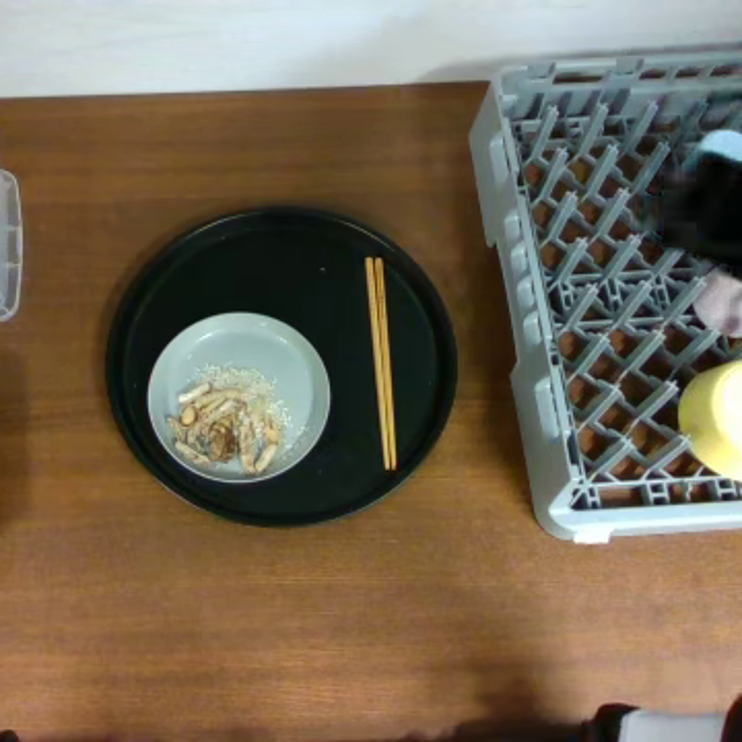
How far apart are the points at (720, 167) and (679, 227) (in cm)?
4.6
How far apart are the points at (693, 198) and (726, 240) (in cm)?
3.5
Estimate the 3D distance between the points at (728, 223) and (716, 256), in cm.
2.2
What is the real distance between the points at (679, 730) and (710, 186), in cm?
35.7
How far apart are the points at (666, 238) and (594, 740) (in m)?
0.37
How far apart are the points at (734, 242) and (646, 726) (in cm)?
33.7
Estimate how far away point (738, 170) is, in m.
0.60
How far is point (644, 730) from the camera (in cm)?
65.6
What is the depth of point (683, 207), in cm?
62.6
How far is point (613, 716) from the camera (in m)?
0.71
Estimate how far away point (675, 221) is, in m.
0.64
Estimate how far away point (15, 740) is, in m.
0.71
